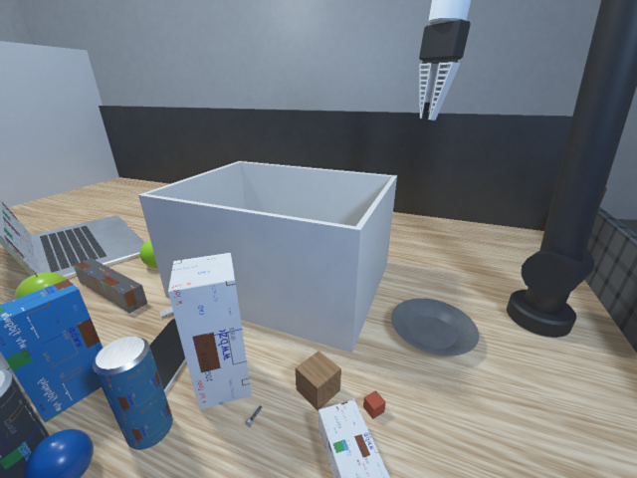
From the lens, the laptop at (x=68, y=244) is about 0.821 m away.
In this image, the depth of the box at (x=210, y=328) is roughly 0.361 m.
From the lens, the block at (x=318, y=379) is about 0.401 m away.
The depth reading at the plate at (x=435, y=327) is 0.547 m.
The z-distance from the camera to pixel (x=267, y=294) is 0.517 m.
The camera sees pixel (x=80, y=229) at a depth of 0.909 m.
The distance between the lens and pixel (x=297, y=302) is 0.499 m.
